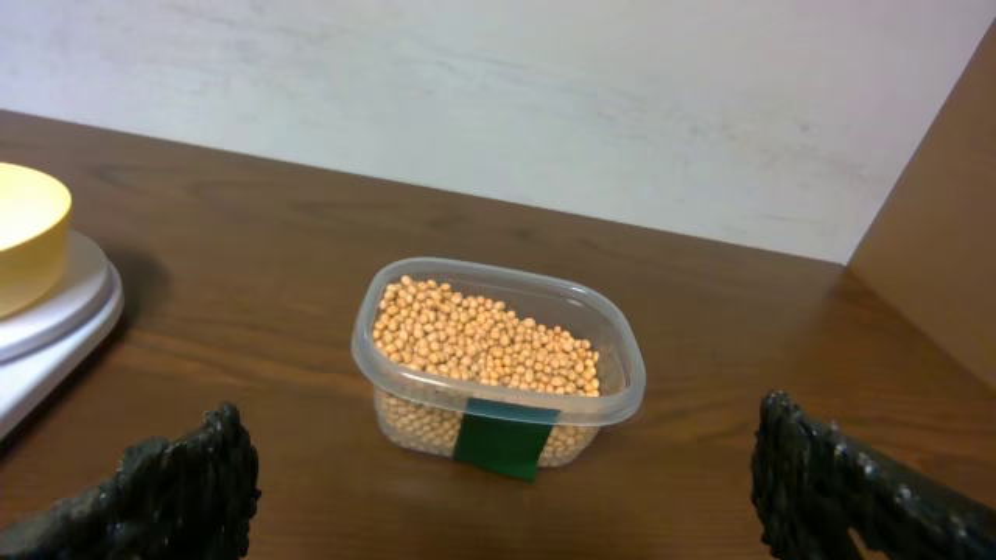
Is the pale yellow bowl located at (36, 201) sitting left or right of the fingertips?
With respect to the fingers, the pale yellow bowl is located on the left.
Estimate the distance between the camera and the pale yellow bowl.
Measured from the camera, the pale yellow bowl is 0.282m away.
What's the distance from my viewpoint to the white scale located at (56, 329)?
The camera is separated from the white scale by 0.266m.
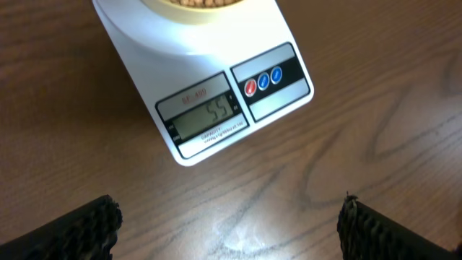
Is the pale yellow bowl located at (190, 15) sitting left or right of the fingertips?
With respect to the fingers, the pale yellow bowl is located on the left.
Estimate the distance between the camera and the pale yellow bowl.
Measured from the camera, the pale yellow bowl is 0.153m away.
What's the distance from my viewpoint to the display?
The camera is separated from the display by 0.208m.
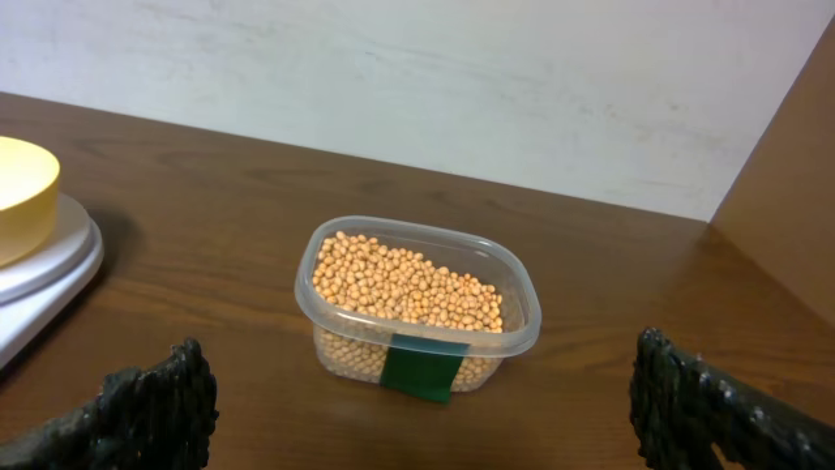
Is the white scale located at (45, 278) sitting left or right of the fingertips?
With respect to the fingers, the white scale is located on the left.
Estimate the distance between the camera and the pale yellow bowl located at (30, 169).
Measured from the camera, the pale yellow bowl is 0.278m away.
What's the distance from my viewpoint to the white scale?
The camera is separated from the white scale by 0.264m.
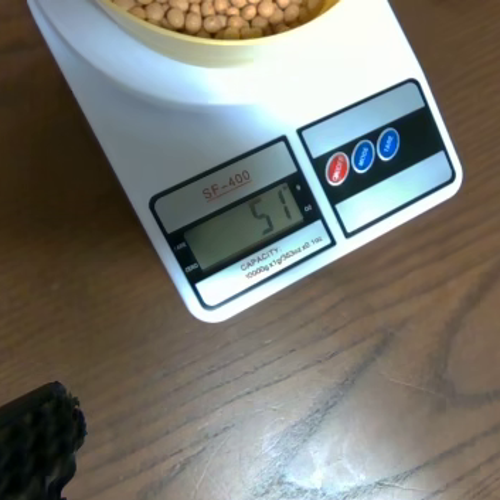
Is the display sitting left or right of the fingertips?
With respect to the fingers, the display is located on the left.
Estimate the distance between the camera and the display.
Measured from the camera, the display is 0.207m away.
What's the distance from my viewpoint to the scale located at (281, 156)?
The camera is separated from the scale by 0.207m.
